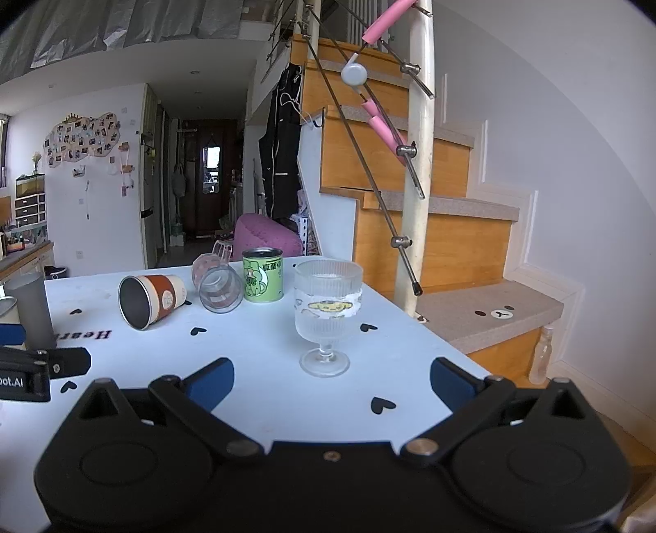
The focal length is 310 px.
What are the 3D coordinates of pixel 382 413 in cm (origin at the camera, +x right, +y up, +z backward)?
(4.7, -12.8, -28.1)

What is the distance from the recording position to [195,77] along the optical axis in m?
2.11

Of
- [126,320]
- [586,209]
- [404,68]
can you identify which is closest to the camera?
[126,320]

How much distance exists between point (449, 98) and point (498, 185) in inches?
18.06

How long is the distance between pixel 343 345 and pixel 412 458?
0.35 meters

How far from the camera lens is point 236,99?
301.4cm

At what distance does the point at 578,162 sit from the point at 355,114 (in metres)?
0.67

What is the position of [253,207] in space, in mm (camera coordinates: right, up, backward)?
(-752, 714, -2712)

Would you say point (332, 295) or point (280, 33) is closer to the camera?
point (332, 295)

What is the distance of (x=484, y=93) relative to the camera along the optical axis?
0.86 meters

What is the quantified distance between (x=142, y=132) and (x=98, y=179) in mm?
613

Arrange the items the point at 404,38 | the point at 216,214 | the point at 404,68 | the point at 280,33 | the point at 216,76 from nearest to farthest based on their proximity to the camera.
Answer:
the point at 404,68
the point at 404,38
the point at 280,33
the point at 216,76
the point at 216,214

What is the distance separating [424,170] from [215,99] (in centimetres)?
355.3

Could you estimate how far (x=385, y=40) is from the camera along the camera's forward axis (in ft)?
4.14

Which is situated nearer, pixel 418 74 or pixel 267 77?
pixel 418 74

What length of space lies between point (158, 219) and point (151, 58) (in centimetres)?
210.4

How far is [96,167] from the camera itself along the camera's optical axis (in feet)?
6.76

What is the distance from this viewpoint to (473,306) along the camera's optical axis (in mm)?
663

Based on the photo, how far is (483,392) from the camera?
0.07m

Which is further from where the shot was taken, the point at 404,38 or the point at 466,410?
the point at 404,38

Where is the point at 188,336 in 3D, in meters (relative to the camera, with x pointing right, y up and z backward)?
(-0.207, -0.074, -0.395)

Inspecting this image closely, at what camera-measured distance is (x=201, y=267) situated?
1.583ft

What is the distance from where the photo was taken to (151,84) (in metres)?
2.03
